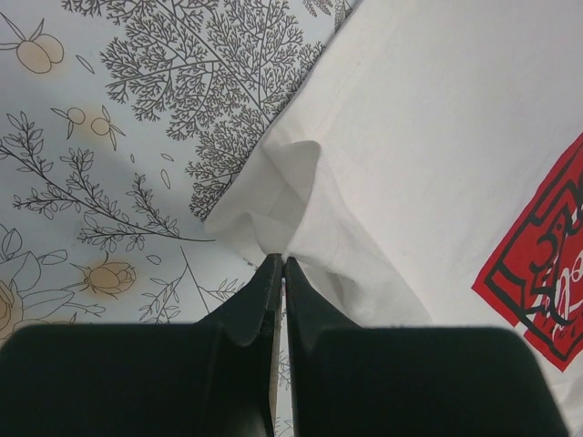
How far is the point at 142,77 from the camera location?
0.143 metres

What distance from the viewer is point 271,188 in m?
0.185

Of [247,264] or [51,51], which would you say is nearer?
[51,51]

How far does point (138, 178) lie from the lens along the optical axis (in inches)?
6.07

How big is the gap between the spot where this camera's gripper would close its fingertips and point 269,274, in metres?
0.031

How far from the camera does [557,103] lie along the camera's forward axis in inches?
10.43

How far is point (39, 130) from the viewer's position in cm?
13.4

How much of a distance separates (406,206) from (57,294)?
197 mm

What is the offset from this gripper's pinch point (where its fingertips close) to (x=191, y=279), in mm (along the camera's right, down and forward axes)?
(-45, 11, 31)

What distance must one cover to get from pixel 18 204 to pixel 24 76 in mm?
48

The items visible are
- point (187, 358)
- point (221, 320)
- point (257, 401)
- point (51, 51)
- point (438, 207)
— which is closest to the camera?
point (187, 358)

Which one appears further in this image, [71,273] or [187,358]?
[71,273]

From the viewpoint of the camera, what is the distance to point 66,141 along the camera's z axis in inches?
5.45

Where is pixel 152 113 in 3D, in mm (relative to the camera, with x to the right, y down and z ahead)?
(-55, -45, 149)

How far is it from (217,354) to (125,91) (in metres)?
0.139

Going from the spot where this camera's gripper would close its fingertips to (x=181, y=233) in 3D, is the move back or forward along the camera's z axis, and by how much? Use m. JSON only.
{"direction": "forward", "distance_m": 0.021}

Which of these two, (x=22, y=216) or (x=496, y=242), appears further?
(x=496, y=242)

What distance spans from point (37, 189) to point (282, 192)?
108mm

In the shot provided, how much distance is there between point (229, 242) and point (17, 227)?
0.292ft

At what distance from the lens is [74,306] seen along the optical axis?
0.159 meters

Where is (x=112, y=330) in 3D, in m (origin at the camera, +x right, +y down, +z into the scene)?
(-0.016, 0.010, 0.033)

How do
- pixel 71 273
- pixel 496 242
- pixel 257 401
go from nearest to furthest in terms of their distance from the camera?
pixel 257 401
pixel 71 273
pixel 496 242

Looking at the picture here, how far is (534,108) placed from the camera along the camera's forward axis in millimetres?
256

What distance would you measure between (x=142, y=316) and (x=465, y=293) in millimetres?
245

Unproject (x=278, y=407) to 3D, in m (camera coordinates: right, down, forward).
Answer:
(-0.002, 0.052, 0.099)

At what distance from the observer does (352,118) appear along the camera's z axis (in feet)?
0.629

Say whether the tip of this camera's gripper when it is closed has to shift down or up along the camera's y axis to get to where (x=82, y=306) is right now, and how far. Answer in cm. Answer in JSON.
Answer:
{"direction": "down", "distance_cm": 2.0}
